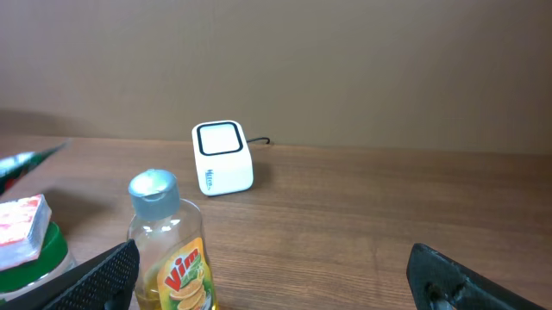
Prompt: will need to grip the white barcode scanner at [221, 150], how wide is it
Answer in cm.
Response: 8.7

